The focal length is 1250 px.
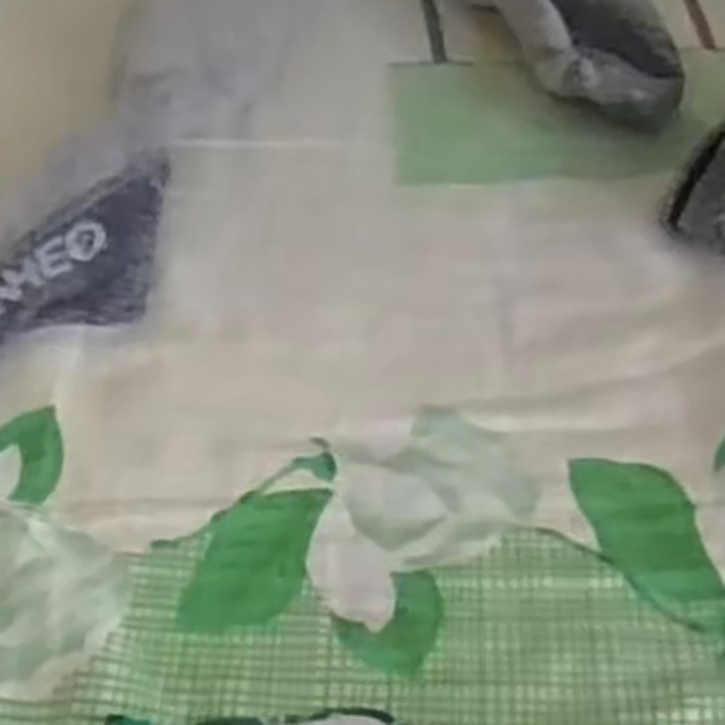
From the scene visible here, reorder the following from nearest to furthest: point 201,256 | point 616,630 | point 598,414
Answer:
point 616,630, point 598,414, point 201,256

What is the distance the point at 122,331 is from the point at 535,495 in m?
0.198

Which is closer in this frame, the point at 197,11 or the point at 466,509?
the point at 466,509

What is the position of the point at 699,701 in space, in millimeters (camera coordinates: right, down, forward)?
(115, 116, 431)

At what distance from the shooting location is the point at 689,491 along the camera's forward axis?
49.2cm

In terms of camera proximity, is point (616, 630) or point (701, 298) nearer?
point (616, 630)

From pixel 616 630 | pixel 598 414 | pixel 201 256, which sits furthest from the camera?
pixel 201 256

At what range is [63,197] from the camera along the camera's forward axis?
57.2 cm

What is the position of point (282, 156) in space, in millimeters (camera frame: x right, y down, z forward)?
(-40, -102, 624)

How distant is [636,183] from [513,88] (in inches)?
3.63

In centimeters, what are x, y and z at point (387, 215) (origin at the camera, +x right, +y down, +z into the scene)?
(1.2, -7.0, 59.7)

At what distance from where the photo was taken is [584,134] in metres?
0.622

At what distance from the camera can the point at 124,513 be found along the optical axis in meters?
0.496

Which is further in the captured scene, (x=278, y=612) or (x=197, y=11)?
(x=197, y=11)

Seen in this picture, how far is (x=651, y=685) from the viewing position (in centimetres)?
43.8

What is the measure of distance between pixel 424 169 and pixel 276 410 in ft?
0.522

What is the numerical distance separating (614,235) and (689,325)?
0.062 metres

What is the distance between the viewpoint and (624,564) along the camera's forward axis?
1.558 ft

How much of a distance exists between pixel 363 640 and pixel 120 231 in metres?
0.222

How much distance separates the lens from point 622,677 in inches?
17.36

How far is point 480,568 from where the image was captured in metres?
0.474

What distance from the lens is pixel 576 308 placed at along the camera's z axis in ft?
1.820

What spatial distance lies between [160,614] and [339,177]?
0.806 feet
